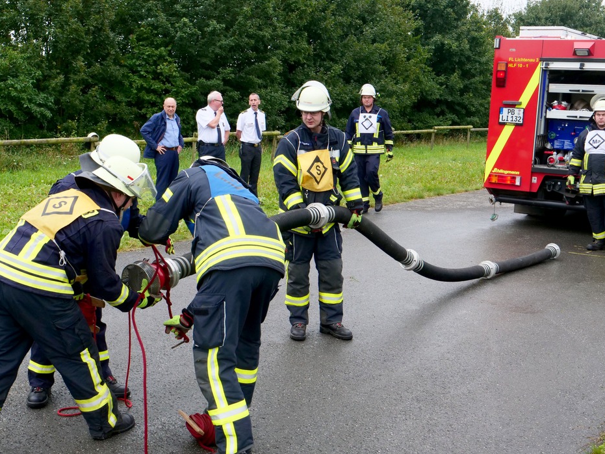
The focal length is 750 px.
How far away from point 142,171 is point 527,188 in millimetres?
7957

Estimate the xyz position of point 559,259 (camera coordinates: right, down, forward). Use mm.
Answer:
(3056, 390, 8934)

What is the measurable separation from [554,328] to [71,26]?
50.2ft

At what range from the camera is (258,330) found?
3981 mm

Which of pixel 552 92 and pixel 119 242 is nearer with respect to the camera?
pixel 119 242

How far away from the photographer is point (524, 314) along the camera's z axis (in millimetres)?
6597

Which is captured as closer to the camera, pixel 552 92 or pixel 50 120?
pixel 552 92

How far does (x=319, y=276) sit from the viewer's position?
5846 millimetres

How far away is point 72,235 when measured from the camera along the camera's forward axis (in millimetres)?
3654

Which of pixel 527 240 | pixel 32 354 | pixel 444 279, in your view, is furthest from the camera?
pixel 527 240

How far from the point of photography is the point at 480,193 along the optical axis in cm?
1485

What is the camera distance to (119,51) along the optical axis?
2022 centimetres

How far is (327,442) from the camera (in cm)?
401

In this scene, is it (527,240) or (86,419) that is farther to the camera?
(527,240)

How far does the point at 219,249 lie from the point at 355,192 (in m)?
2.45

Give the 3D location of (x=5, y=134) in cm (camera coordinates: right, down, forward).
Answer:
(-663, -207, 1689)

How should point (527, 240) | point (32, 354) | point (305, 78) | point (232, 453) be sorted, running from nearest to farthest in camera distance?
1. point (232, 453)
2. point (32, 354)
3. point (527, 240)
4. point (305, 78)

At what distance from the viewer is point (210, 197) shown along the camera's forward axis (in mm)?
3790

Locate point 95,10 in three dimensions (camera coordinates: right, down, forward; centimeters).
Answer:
(-518, -539, 1894)

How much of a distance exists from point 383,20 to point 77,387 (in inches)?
1045

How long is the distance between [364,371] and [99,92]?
53.8 ft

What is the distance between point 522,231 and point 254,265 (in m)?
7.89

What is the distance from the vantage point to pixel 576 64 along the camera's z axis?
10.3 meters
